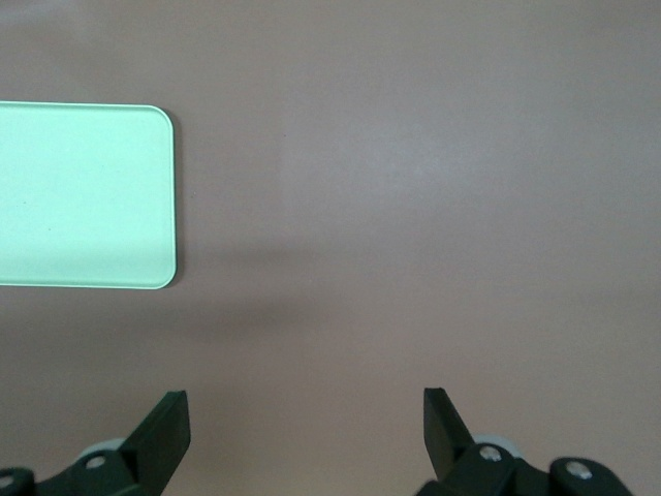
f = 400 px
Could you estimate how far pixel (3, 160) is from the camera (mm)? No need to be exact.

575 mm

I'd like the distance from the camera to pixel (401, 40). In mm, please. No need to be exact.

557 mm

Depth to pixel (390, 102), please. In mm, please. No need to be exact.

568 mm

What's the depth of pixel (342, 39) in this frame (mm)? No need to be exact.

558 mm

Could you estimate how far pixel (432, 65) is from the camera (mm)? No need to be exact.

561 mm

